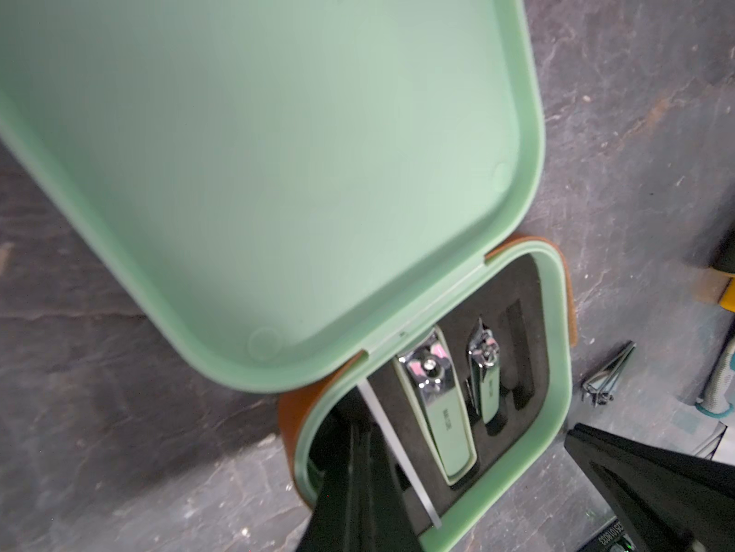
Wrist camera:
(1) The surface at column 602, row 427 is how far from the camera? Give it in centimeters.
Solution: roughly 23.0 centimetres
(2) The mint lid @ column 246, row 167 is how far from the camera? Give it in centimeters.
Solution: roughly 6.7 centimetres
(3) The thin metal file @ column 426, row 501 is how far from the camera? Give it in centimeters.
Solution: roughly 12.7 centimetres
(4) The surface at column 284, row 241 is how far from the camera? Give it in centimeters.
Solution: roughly 7.4 centimetres
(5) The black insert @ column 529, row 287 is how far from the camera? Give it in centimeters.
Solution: roughly 12.3 centimetres
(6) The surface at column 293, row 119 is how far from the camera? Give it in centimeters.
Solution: roughly 6.8 centimetres
